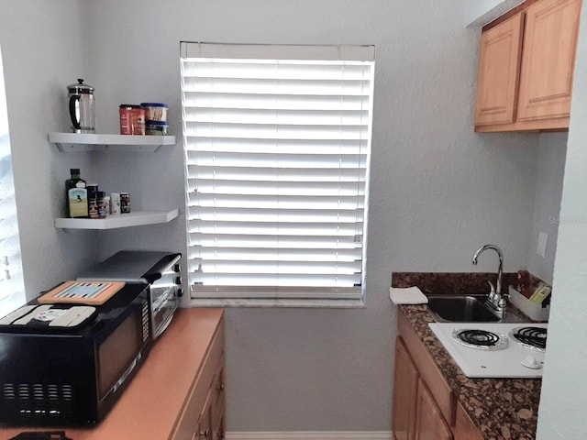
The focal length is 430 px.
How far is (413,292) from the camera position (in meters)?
2.28

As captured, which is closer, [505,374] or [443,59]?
[505,374]

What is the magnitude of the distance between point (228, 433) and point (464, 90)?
2254 mm

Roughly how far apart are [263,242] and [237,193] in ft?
0.98

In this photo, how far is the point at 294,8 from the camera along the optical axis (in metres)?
2.11

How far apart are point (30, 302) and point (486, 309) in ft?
6.70

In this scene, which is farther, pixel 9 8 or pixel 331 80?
pixel 331 80

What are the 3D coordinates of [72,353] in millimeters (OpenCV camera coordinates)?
(-660, 399, 1296)

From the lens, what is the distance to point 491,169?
7.36 ft

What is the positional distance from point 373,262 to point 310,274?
0.35 m

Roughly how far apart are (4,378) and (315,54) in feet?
5.98

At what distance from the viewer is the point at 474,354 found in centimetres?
164

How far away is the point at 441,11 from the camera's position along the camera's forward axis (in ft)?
6.95

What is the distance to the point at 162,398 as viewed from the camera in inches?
58.5

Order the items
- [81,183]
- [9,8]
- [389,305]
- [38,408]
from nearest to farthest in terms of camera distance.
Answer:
[38,408]
[9,8]
[81,183]
[389,305]

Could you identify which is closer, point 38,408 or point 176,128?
point 38,408

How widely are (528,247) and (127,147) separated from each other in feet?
7.11

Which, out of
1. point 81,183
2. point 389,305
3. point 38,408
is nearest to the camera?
point 38,408

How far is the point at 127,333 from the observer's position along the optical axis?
1574 millimetres

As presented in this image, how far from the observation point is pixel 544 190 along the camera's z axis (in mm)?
2176

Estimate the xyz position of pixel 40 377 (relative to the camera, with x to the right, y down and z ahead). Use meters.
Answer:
(-0.76, 0.47, 1.31)

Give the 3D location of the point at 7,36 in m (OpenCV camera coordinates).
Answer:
(-1.03, -0.66, 1.56)

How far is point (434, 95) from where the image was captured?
2188mm
